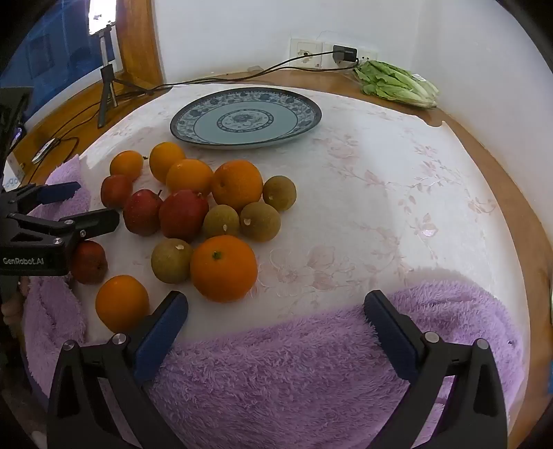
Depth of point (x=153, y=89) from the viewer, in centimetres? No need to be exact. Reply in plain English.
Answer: Looking through the camera, point (x=153, y=89) is about 38 centimetres away.
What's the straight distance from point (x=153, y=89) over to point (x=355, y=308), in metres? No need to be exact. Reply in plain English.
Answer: A string stretched from point (x=153, y=89) to point (x=355, y=308) would measure 0.60 metres.
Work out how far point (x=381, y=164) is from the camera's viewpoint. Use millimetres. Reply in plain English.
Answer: From the viewpoint of this photo, point (x=381, y=164) is 189 millimetres away.
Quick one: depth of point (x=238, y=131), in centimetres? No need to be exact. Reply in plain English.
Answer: Point (x=238, y=131) lies at roughly 21 centimetres from the camera.
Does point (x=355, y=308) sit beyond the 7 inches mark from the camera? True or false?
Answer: False
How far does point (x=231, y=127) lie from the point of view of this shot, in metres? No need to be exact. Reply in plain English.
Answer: From the lens, point (x=231, y=127) is about 0.22 metres away.
